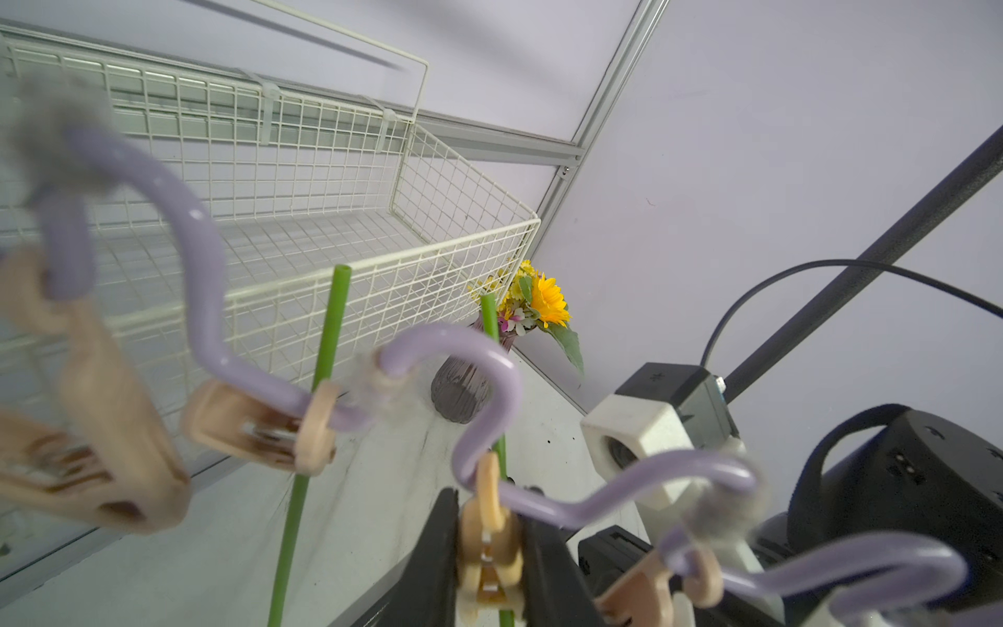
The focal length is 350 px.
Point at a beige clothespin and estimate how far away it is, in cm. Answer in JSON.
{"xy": [635, 599], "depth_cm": 13.3}
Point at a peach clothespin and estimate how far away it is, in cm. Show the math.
Position in the image: (489, 543)
Edges: (458, 538), (521, 536)
Size in pixels = sqrt((521 - 458)^2 + (538 - 536)^2) = 63 px
Real size: about 1.4 cm
Depth = focal length * real size / size in pixels = 350 * 1.4 / 63 = 7.8 cm
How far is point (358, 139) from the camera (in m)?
0.280
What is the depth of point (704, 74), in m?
0.537
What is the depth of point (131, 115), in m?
0.175
